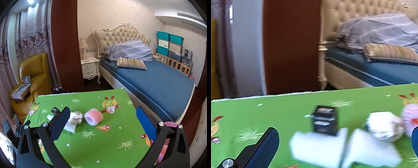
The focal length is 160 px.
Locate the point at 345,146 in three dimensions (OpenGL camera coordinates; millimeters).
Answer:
(47, -100, -247)

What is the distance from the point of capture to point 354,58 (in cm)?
155.0

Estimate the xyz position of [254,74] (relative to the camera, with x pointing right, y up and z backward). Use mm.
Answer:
(-574, 91, -1499)

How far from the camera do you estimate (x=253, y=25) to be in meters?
1.324

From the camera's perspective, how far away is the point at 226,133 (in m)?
0.346

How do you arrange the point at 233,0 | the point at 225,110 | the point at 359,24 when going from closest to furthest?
1. the point at 225,110
2. the point at 233,0
3. the point at 359,24

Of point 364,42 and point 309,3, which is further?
point 364,42

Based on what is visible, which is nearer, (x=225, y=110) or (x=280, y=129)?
(x=280, y=129)

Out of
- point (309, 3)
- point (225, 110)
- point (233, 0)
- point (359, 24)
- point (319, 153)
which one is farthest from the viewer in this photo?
point (359, 24)

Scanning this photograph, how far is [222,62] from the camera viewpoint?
1.526 m

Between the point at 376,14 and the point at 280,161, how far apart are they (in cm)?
236.5

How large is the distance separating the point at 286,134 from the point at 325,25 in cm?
179.5

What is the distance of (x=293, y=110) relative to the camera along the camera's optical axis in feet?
1.460

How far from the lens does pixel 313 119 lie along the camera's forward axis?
26.8 cm

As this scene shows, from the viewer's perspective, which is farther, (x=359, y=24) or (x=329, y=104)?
(x=359, y=24)

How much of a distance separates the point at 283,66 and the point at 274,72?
1.96 inches

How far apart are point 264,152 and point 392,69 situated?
1.284m

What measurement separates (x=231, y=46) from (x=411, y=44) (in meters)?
2.070

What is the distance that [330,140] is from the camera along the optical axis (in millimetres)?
254

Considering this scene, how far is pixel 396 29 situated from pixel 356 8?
621 mm

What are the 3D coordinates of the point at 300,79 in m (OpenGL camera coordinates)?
(-0.071, 0.024, -0.817)

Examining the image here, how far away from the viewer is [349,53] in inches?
66.30

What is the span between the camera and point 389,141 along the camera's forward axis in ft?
0.874
